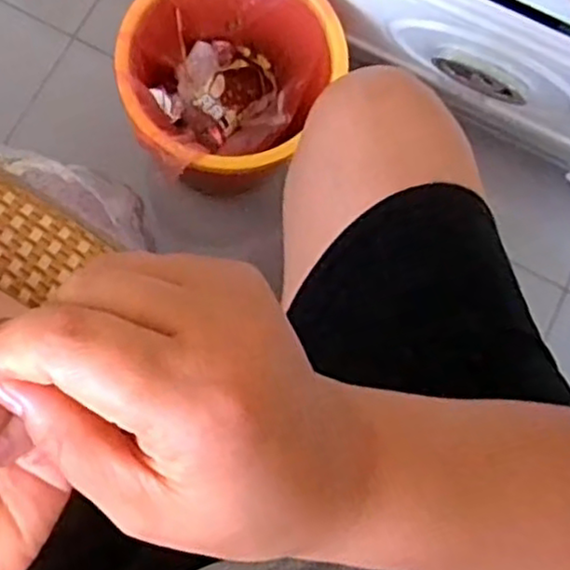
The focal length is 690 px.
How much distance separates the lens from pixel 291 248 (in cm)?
56.7

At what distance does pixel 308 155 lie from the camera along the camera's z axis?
54.5 centimetres

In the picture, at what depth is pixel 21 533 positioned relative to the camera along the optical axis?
0.830 ft

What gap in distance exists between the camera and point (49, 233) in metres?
0.550

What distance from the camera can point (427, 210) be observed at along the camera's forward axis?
52.6cm

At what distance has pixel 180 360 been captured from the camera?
0.585 ft

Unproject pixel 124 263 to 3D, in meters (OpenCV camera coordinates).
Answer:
(-0.048, -0.007, 0.201)

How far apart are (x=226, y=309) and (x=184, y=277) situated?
0.058 ft

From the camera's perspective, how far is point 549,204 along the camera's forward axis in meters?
1.110

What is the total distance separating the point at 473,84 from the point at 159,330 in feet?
2.389

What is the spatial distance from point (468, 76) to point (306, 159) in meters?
0.355

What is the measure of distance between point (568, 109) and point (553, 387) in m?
0.414

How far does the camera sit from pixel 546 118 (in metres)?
0.861

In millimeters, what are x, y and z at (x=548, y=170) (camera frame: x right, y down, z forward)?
(367, -168, 1032)

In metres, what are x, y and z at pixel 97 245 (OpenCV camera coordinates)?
(-0.158, -0.033, 0.562)

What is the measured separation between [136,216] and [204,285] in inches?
24.71

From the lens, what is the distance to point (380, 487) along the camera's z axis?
244 millimetres
